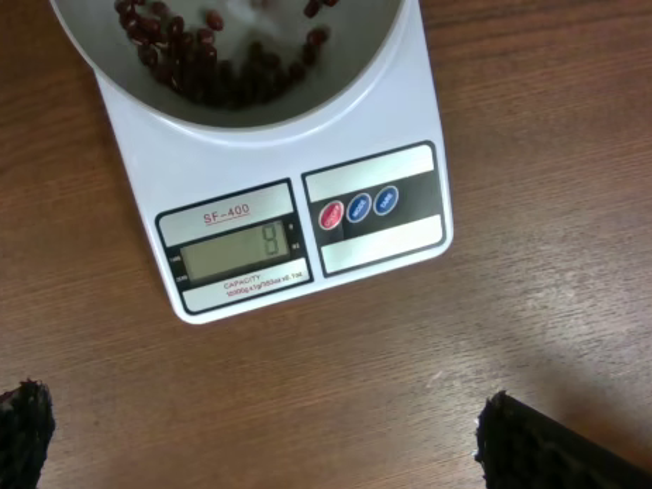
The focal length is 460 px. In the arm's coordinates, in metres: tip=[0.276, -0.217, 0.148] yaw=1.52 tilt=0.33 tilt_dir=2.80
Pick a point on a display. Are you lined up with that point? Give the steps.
Display: pixel (255, 245)
Spot straight below the gripper: (245, 282)
Offset right in the picture ≈ 0.005 m
Offset up in the picture ≈ 0.018 m
Picture right, in the arm's axes = (cos(yaw), sin(yaw)) = (cos(1.52), sin(1.52)) = (0.051, 0.999)
Picture up, in the arm's axes = (-sin(yaw), cos(yaw)) = (-0.999, 0.051)
Move = offset right × picture right + offset up × picture up = 0.005 × (0.051, 0.999) + 0.018 × (-0.999, 0.051) = (-0.018, 0.006) m
Target = tip + move = (0.276, -0.217) + (-0.018, 0.006) = (0.258, -0.211) m
Length of the move = √((-0.018)² + 0.006²) = 0.019 m
Lined up (within 0.02 m)? 0.019 < 0.02, so yes
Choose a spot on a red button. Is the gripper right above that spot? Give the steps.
Red button: pixel (334, 210)
Spot straight below the gripper: (245, 282)
Offset right in the picture ≈ 0.044 m
Offset up in the picture ≈ 0.036 m
Picture right, in the arm's axes = (cos(yaw), sin(yaw)) = (cos(1.52), sin(1.52)) = (0.051, 0.999)
Picture up, in the arm's axes = (-sin(yaw), cos(yaw)) = (-0.999, 0.051)
Move = offset right × picture right + offset up × picture up = 0.044 × (0.051, 0.999) + 0.036 × (-0.999, 0.051) = (-0.034, 0.046) m
Target = tip + move = (0.276, -0.217) + (-0.034, 0.046) = (0.242, -0.171) m
Length of the move = √((-0.034)² + 0.046²) = 0.057 m
Lined up (within 0.02 m)? 0.057 ≥ 0.02, so no
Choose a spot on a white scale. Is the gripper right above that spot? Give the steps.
White scale: pixel (293, 212)
Spot straight below the gripper: (245, 282)
Offset right in the picture ≈ 0.023 m
Offset up in the picture ≈ 0.036 m
Picture right, in the arm's axes = (cos(yaw), sin(yaw)) = (cos(1.52), sin(1.52)) = (0.051, 0.999)
Picture up, in the arm's axes = (-sin(yaw), cos(yaw)) = (-0.999, 0.051)
Move = offset right × picture right + offset up × picture up = 0.023 × (0.051, 0.999) + 0.036 × (-0.999, 0.051) = (-0.035, 0.025) m
Target = tip + move = (0.276, -0.217) + (-0.035, 0.025) = (0.241, -0.192) m
Length of the move = √((-0.035)² + 0.025²) = 0.043 m
Lined up (within 0.02 m)? 0.043 ≥ 0.02, so no
